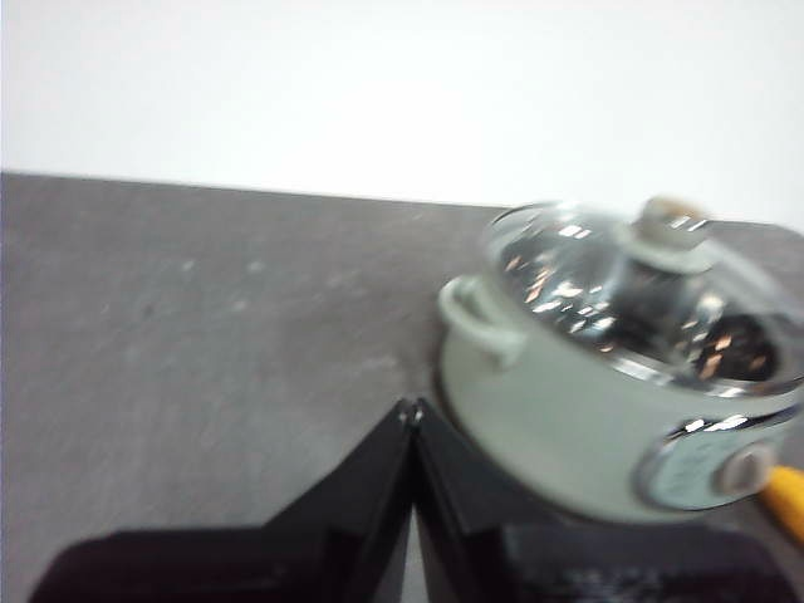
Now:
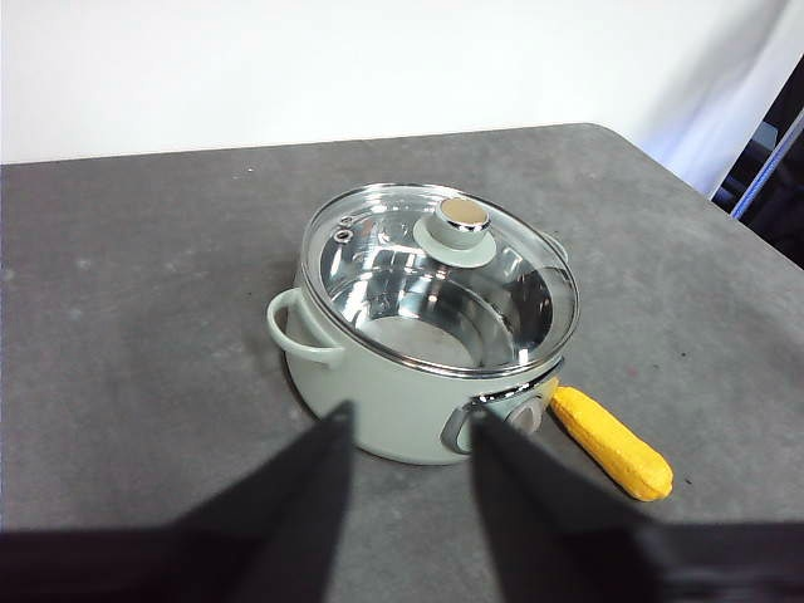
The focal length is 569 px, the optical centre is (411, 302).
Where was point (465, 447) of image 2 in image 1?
[662, 498]
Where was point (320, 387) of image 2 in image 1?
[486, 394]
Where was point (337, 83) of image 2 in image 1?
[512, 147]
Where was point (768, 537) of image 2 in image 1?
on the gripper
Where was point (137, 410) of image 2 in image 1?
[283, 398]
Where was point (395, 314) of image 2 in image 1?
hidden
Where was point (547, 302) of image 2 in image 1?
[767, 346]
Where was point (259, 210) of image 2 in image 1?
[422, 249]
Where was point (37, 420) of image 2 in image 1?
[186, 387]
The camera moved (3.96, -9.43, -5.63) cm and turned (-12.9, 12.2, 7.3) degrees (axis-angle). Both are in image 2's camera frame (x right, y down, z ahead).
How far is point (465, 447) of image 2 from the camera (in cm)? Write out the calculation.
Same point in image 1: (662, 498)
Lens distortion: small
Corrected for the turn = (662, 498) rotated by (12.9, -12.2, -7.3) degrees = (533, 332)
Parallax in y = 332 - 447 = -115 px
Pixels from centre = 332 - 302 = 30 px
Depth = (focal length × move down - pixels from centre × move ahead) / parallax = (569 × (-9.43) - 30 × (-5.63)) / (-115) = (-5365.67 - (-168.9)) / (-115) = -5196.77 / (-115) = 45.2 cm
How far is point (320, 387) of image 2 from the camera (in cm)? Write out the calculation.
Same point in image 1: (486, 394)
Lens distortion: small
Corrected for the turn = (486, 394) rotated by (12.9, -12.2, -7.3) degrees = (367, 262)
Parallax in y = 262 - 387 = -125 px
Pixels from centre = 262 - 302 = -40 px
Depth = (focal length × move down - pixels from centre × move ahead) / parallax = (569 × (-9.43) - (-40) × (-5.63)) / (-125) = (-5365.67 - 225.2) / (-125) = -5590.87 / (-125) = 44.7 cm
